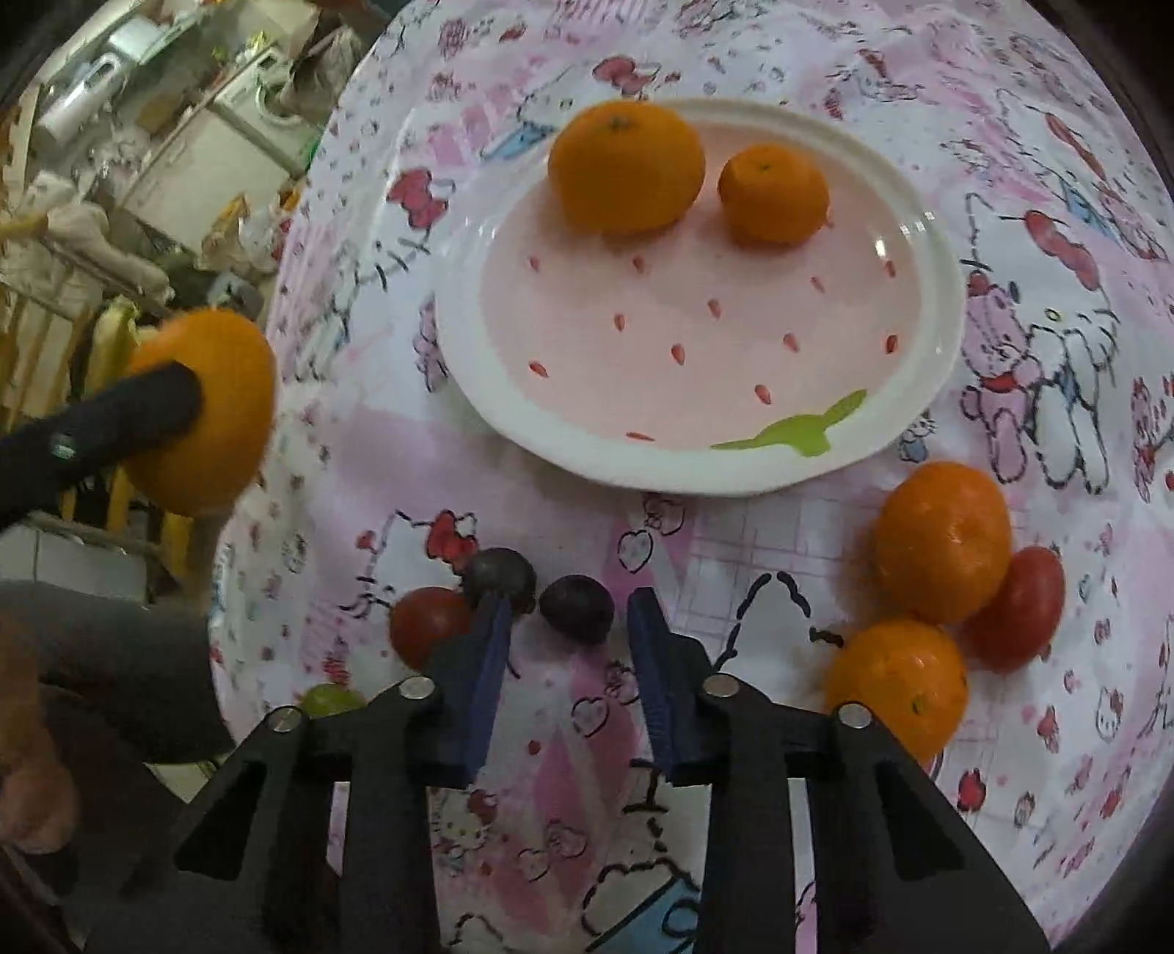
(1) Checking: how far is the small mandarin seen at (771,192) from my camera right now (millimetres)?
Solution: 125 mm
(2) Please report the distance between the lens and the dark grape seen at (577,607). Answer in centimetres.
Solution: 12.7 cm
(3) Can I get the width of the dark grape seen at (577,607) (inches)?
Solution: 0.9 in
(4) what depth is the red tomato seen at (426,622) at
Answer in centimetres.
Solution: 13.2 cm
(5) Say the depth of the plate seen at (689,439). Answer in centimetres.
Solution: 13.2 cm
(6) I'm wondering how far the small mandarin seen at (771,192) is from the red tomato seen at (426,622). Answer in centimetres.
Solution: 18.9 cm
